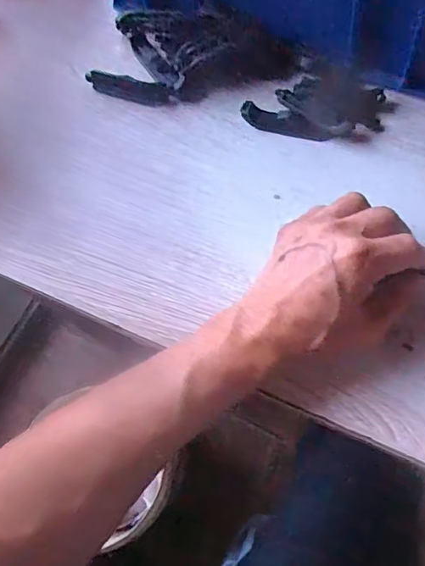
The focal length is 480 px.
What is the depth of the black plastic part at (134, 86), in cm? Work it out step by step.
Edge pixels: (85, 78), (172, 96)
True size ≈ 7.7 cm
Size in pixels = √((172 − 85)² + (96 − 78)²) = 89 px
Depth = focal length × true size ÷ size in pixels = 480 × 7.7 ÷ 89 = 41.5 cm
